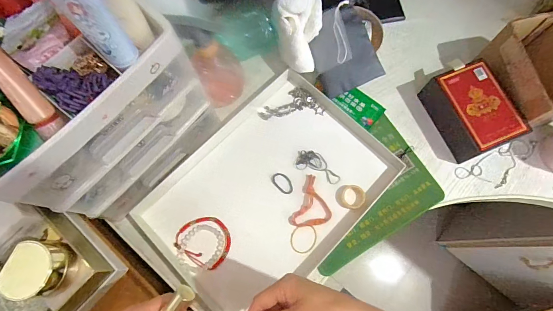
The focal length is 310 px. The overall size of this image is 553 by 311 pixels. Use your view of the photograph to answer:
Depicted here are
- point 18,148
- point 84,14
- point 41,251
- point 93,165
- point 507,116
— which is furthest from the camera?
point 507,116

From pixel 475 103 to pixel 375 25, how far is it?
203 mm

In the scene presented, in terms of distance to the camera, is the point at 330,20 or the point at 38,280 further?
the point at 330,20

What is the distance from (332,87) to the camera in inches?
20.53

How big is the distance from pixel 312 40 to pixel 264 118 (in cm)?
14.8

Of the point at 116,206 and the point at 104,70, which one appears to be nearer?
the point at 104,70

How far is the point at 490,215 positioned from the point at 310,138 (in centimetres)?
84.8

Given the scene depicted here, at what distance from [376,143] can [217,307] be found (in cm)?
34.7

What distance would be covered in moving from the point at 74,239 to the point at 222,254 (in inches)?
7.62

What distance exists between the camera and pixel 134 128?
386mm

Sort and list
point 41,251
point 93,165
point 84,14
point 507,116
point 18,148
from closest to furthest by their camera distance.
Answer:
point 84,14 → point 18,148 → point 41,251 → point 93,165 → point 507,116

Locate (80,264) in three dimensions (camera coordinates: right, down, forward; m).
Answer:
(-0.219, 0.122, 0.354)

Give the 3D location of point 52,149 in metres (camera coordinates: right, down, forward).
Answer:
(-0.206, -0.006, 0.292)

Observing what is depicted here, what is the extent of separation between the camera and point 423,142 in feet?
1.752

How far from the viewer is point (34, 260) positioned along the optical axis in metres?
0.315

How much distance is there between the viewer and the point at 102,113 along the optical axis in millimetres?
312

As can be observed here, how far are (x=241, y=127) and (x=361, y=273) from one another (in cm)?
100.3

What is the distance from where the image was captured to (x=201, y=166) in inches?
20.32

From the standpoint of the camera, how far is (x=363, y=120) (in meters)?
0.534

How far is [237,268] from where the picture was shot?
464 millimetres

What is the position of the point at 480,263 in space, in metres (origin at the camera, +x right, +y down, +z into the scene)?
(0.698, 0.368, 1.058)

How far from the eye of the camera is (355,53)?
1.663 feet

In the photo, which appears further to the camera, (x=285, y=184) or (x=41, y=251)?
(x=285, y=184)
